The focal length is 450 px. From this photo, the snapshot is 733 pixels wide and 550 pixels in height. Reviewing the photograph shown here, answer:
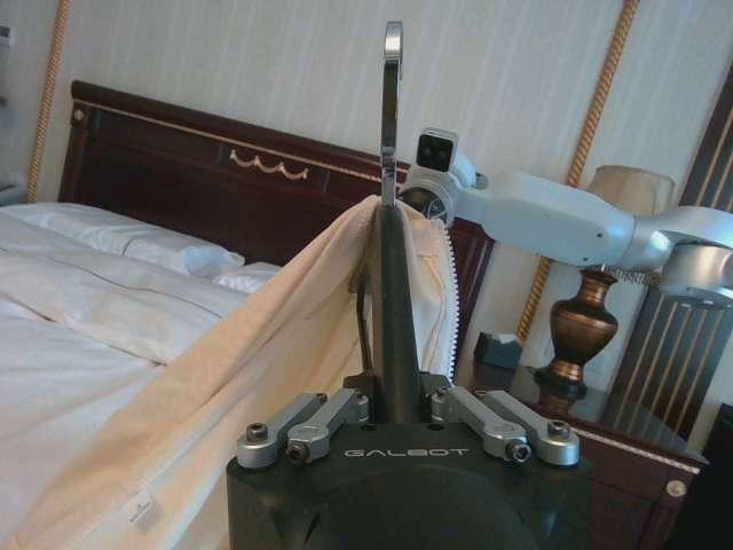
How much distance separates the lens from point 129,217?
6.545 feet

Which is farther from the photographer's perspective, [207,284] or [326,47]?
[326,47]

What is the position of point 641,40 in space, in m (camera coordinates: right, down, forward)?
(0.979, -0.865, 1.606)

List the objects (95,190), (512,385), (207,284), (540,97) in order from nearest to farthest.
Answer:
(207,284) < (512,385) < (540,97) < (95,190)

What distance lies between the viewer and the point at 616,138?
164.3 centimetres

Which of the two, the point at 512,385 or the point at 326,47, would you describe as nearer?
the point at 512,385

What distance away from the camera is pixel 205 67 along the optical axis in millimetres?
1917

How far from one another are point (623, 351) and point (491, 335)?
0.54 m

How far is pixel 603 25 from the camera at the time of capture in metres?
1.62

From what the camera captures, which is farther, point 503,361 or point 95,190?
point 95,190

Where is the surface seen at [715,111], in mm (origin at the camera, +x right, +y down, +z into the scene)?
(1206, -593, 1560)

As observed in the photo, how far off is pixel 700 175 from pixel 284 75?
1.61 m

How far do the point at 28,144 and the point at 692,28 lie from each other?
2808mm

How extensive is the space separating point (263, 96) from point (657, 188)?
1.49 m

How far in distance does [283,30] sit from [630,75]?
4.420 feet

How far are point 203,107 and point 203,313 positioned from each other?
132.3 cm

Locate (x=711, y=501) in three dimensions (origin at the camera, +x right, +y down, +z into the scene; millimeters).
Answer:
(1176, 753, 1541)

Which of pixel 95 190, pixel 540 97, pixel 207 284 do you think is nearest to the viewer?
pixel 207 284

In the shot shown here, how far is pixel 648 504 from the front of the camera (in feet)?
3.98

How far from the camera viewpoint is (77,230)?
159.5cm

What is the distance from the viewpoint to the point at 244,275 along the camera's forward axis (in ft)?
4.80

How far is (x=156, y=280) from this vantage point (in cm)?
108.4

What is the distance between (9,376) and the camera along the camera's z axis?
630 millimetres
